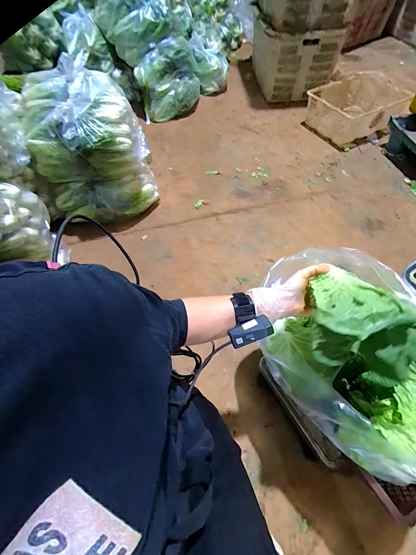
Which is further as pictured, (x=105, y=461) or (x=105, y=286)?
(x=105, y=286)

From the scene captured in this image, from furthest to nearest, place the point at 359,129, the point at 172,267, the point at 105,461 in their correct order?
the point at 359,129 > the point at 172,267 > the point at 105,461

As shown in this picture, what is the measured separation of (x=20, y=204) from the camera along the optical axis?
832 mm

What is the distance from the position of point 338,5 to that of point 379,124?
2.239 ft

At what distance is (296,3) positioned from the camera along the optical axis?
52.93 inches

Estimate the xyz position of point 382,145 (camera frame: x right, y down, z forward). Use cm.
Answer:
(101.6, -76.8, 147.4)

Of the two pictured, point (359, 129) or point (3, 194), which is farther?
point (359, 129)

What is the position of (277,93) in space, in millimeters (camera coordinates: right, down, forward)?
(472, -1256, 1722)

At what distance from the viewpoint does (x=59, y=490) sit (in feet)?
0.51

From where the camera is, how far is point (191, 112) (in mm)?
1762

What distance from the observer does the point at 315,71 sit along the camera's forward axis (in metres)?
1.67

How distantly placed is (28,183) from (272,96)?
1.60 metres

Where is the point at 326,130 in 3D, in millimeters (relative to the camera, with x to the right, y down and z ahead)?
(745, -918, 1583)

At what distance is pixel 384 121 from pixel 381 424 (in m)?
1.70

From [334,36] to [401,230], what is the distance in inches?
53.01

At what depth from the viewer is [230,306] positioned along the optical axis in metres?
0.45

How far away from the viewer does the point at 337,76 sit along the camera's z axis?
5.310 ft

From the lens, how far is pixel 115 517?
167 millimetres

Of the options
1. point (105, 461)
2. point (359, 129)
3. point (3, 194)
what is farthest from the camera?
point (359, 129)

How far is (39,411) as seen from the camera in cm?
14.6

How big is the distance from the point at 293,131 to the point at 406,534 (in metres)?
1.74

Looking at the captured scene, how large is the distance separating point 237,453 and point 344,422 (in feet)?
0.64

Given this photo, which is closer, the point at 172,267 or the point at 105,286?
the point at 105,286
